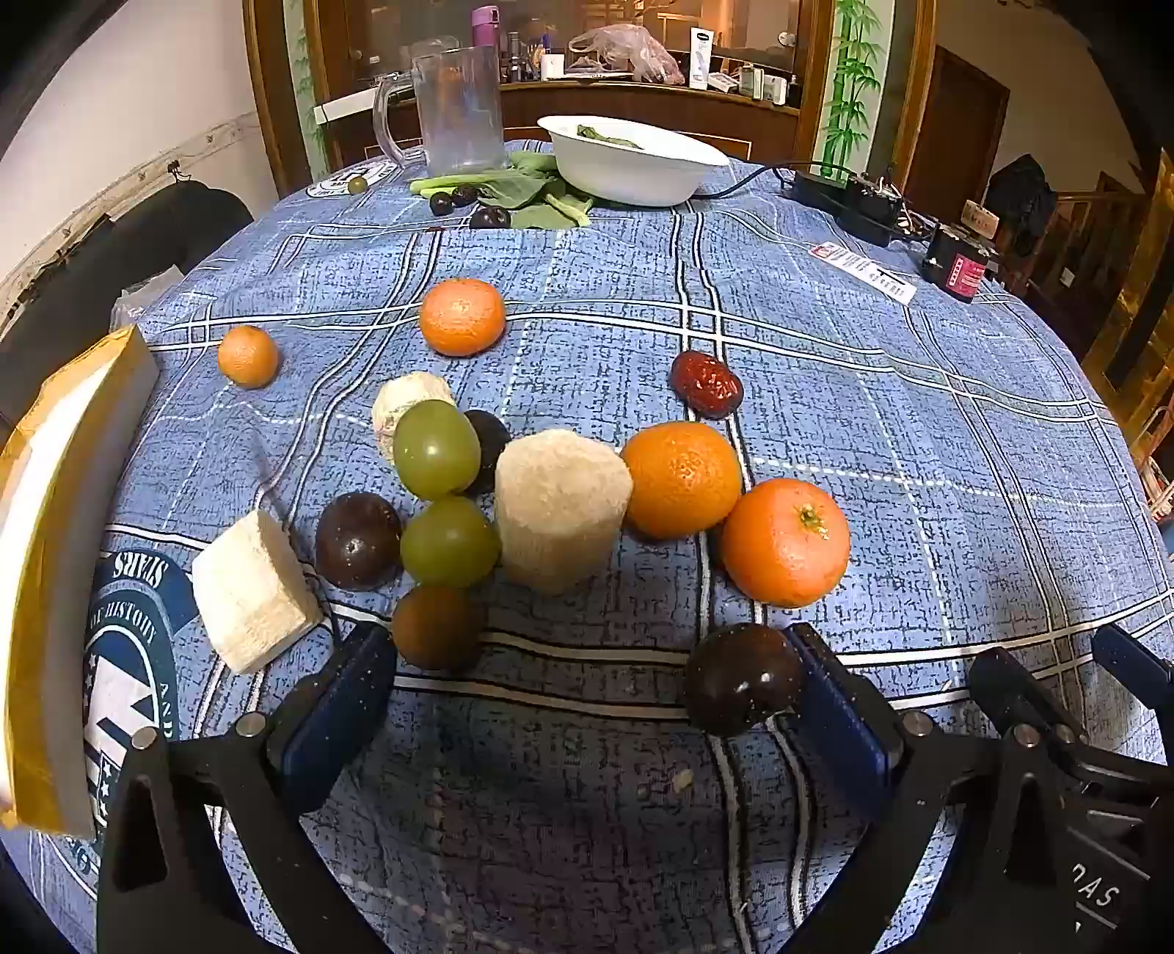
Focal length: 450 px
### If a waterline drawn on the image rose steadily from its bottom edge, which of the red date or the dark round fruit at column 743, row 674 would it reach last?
the red date

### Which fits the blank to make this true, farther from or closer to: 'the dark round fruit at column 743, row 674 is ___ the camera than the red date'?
closer to

